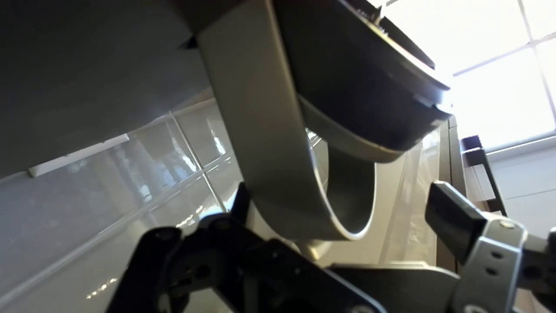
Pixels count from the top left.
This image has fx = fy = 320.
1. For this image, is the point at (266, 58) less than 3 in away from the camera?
No.
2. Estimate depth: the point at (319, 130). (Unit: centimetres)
13.5 cm.
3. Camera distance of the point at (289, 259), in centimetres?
8.9 cm.
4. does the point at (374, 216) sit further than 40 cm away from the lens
Yes.
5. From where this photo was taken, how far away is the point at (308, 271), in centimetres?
8.4 cm.
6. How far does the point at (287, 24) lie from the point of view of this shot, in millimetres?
113 mm.
